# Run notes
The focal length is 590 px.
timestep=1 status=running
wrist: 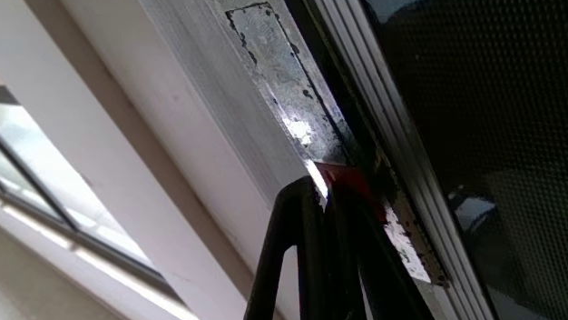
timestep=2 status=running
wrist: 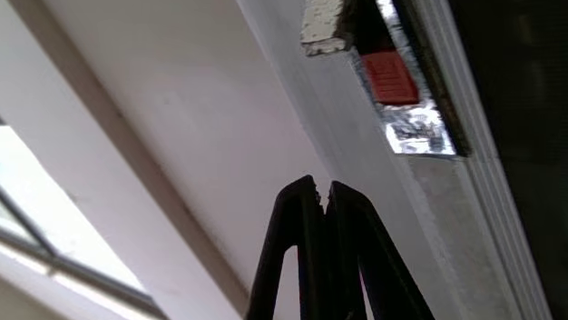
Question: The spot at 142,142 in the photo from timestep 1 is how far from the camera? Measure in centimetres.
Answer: About 83.1 centimeters.

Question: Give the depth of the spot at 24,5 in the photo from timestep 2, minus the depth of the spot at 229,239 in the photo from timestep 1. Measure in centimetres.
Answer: -15.8 centimeters.

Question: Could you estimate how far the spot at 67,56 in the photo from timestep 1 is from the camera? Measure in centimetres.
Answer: About 76.7 centimeters.

